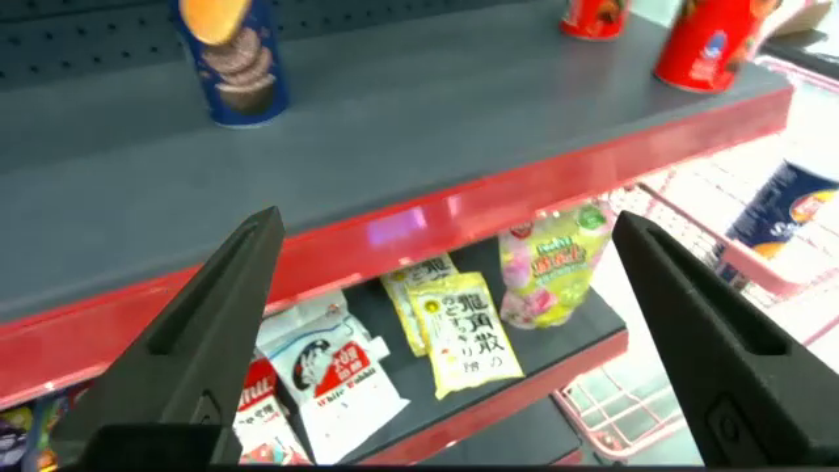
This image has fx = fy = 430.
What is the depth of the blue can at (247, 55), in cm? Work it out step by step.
True span ≈ 6.1 cm
Opposite edges: (195, 66), (277, 49)
Apparent span = √((277 − 195)² + (66 − 49)²) = 84 px
Distance from the camera = focal length × true span / apparent span = 430 × 6.1 / 84 = 31.2 cm
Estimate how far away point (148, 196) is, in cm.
27.8
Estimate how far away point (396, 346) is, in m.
0.659
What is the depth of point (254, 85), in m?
0.314
